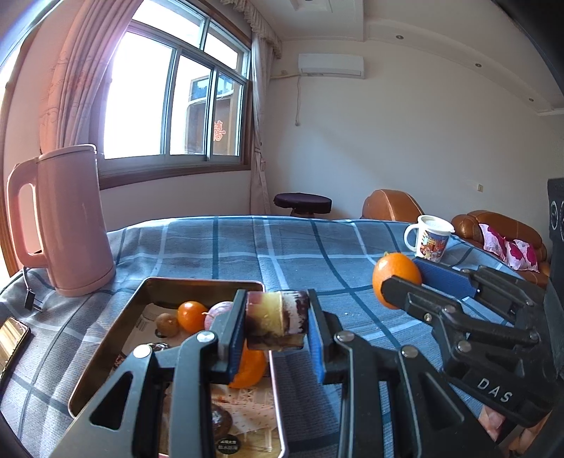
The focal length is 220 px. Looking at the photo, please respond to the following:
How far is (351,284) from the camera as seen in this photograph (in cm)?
33.7

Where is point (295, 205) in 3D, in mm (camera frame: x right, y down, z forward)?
(191, -350, 2104)

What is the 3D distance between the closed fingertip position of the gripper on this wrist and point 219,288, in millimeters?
132

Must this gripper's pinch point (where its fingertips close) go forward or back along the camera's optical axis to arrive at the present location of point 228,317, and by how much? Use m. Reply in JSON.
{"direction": "back", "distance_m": 0.040}

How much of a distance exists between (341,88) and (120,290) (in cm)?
276.8

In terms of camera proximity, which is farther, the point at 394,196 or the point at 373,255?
the point at 394,196

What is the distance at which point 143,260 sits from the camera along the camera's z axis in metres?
0.334

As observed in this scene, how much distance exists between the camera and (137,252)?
351mm

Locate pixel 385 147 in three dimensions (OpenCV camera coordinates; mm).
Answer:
(1262, -1075, 2086)

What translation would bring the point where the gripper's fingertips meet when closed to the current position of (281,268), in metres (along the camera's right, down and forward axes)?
(0.010, 0.011, 0.227)

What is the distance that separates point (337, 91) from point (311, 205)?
1477 millimetres

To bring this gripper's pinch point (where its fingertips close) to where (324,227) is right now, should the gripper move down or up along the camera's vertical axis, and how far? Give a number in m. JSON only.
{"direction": "up", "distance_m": 0.066}

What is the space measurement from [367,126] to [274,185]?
137.9 cm

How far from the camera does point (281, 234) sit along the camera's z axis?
432mm

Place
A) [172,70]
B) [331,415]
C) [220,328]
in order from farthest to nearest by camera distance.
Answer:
[172,70] > [331,415] > [220,328]

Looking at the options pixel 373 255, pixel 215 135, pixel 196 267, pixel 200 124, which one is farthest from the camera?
pixel 215 135

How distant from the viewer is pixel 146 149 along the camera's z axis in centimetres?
112.0

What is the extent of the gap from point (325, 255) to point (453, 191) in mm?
2651

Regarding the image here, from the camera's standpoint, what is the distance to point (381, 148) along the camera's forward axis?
6.919ft

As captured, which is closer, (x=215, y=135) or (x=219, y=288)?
(x=219, y=288)

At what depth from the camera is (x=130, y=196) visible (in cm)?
100.0

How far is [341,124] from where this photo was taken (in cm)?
217.2

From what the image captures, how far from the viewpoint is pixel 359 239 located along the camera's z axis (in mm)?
463

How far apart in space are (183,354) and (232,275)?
27.7 centimetres

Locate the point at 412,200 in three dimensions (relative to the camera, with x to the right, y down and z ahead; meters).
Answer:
(0.984, -0.289, 1.309)

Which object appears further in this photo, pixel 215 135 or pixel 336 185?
pixel 336 185

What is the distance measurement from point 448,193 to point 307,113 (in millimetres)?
1984
